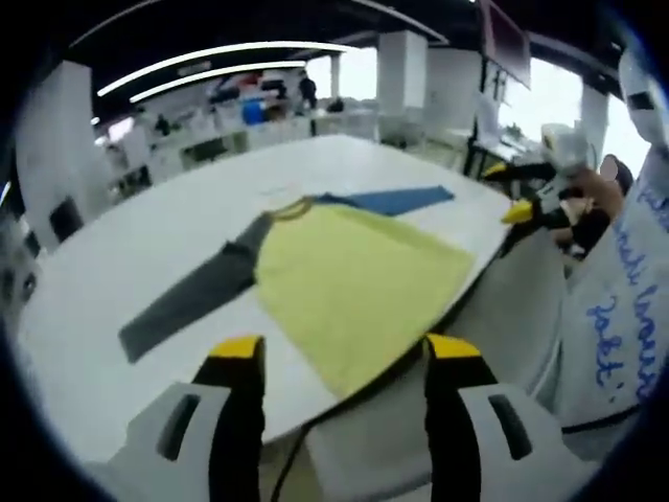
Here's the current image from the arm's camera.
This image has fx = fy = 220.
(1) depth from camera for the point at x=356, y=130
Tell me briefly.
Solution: Looks like 239.7 centimetres.
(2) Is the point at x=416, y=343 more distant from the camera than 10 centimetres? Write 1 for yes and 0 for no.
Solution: 1
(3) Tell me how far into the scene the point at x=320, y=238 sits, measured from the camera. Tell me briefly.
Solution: I'd estimate 46.1 centimetres.
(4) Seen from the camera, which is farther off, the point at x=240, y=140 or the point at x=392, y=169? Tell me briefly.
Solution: My answer is the point at x=240, y=140.
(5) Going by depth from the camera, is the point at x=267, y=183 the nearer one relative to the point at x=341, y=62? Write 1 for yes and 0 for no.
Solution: 1
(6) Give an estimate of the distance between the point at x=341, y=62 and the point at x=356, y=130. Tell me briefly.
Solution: approx 419.2 centimetres
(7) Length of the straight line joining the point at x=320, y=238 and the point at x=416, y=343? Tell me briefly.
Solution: I get 27.8 centimetres.
